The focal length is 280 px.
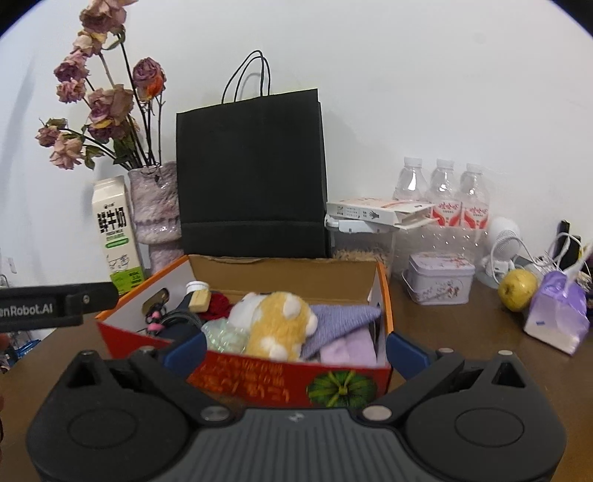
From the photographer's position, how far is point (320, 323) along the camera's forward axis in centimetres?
28.4

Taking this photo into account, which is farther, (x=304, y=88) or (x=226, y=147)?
(x=304, y=88)

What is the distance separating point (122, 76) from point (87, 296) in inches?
26.26

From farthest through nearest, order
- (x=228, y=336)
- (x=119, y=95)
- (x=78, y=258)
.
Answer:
(x=78, y=258) > (x=119, y=95) > (x=228, y=336)

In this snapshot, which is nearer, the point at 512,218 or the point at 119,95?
the point at 119,95

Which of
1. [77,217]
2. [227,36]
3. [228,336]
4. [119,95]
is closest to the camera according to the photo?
[228,336]

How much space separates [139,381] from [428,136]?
1.741 ft

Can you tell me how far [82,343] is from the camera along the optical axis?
0.322m

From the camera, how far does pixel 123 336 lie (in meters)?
0.247

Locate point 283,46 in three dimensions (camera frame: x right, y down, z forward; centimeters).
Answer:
(-2.6, -42.1, 39.9)

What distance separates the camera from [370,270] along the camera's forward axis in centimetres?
39.6

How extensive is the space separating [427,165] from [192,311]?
1.495 ft

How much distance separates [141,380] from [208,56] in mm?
604

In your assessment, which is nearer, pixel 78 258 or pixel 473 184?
pixel 473 184

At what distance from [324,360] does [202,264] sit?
0.299m

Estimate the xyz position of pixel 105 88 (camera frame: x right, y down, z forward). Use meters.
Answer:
(-0.492, -0.461, 0.463)

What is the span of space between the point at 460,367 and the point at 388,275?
0.375m

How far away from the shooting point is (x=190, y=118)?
1.264 ft

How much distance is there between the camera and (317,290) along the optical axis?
0.428 m

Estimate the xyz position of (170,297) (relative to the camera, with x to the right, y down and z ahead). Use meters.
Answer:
(-0.199, 0.047, 0.401)

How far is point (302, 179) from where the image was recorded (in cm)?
38.4

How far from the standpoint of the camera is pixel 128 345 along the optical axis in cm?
25.1

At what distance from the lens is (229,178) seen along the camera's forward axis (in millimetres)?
409
